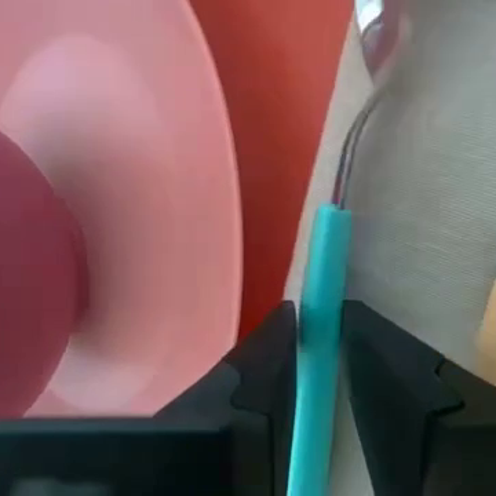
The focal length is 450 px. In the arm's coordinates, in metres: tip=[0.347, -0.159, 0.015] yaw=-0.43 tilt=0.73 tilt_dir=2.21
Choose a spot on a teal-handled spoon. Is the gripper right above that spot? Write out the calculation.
Teal-handled spoon: pixel (329, 234)
Spot straight below the gripper: (327, 322)
Gap right in the image ≈ 0.002 m
Gap up in the image ≈ 0.022 m
Image right, in the arm's axes = (cos(yaw), sin(yaw)) = (cos(-0.43), sin(-0.43)) = (0.909, -0.417)
Image up, in the arm's axes = (-sin(yaw), cos(yaw)) = (0.417, 0.909)
Move = gap right · image right + gap up · image up = 0.002 · (0.909, -0.417) + 0.022 · (0.417, 0.909) = (0.011, 0.019) m
New position = tip + move = (0.347, -0.159) + (0.011, 0.019) = (0.358, -0.140) m
Length of the move = √(0.011² + 0.019²) = 0.022 m
Lined up (within 0.02 m)? 0.022 ≥ 0.02, so no
